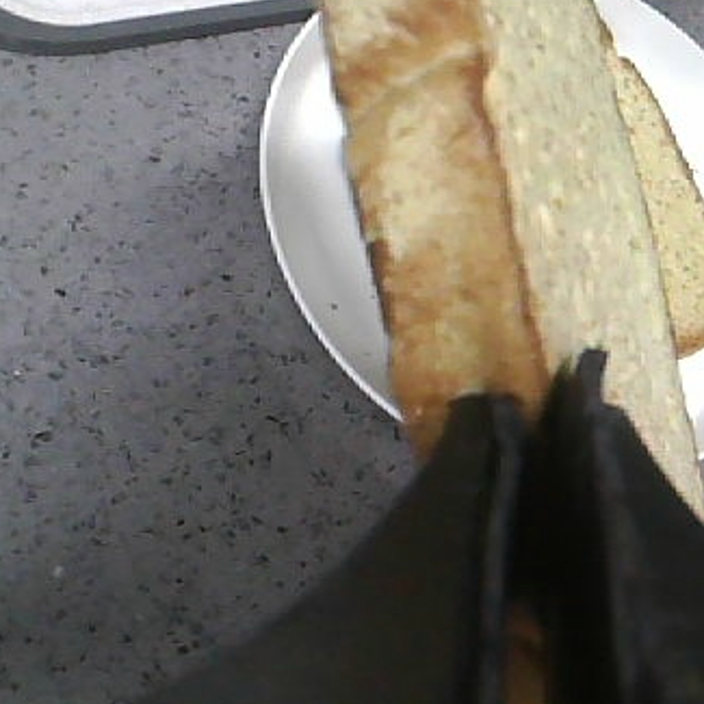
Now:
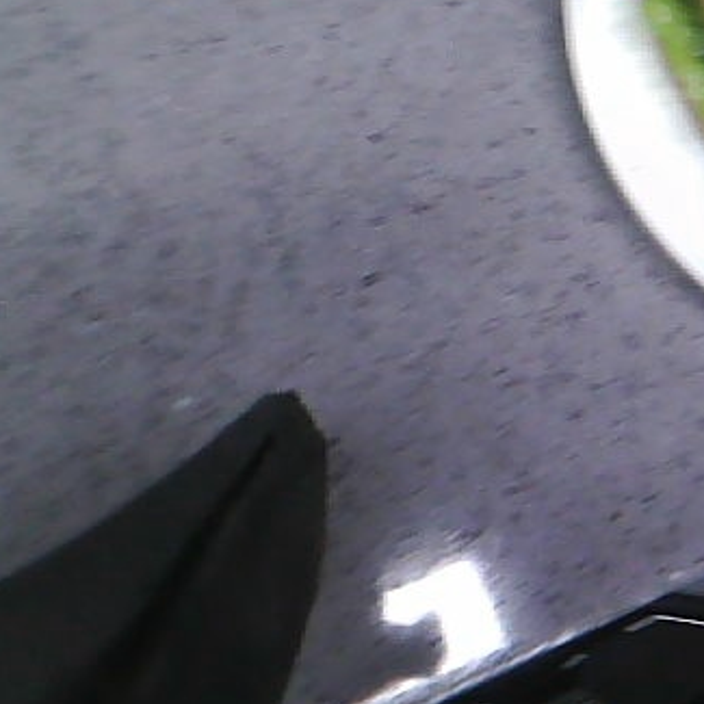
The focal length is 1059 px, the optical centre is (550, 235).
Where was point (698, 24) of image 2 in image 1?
hidden
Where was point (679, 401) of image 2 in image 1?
hidden
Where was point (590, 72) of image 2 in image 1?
[280, 223]
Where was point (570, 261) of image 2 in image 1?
[263, 403]
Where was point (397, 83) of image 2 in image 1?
[88, 238]
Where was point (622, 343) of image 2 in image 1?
[314, 482]
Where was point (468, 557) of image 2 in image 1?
out of view
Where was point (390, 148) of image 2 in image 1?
[77, 301]
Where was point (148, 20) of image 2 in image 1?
out of view
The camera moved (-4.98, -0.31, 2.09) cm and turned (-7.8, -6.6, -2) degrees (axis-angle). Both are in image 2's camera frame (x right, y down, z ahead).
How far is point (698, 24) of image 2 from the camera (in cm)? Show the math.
Match in image 1: hidden, so can't triangulate
Depth ~ 27.8 cm
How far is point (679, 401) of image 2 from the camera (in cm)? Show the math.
Match in image 1: hidden, so can't triangulate
Depth ~ 27.6 cm
